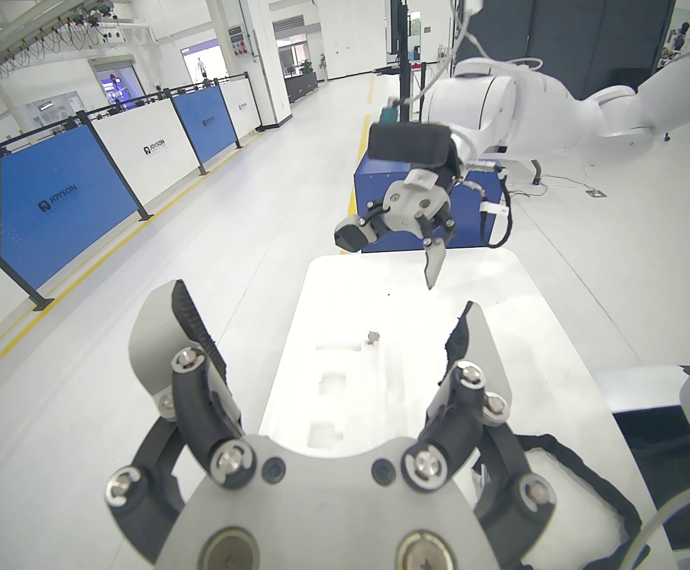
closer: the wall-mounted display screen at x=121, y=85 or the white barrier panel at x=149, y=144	white barrier panel
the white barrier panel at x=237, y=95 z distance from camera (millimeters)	4654
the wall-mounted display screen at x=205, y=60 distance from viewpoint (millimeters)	5313
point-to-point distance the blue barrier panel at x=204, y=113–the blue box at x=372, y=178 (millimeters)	4508
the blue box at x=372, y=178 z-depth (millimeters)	750
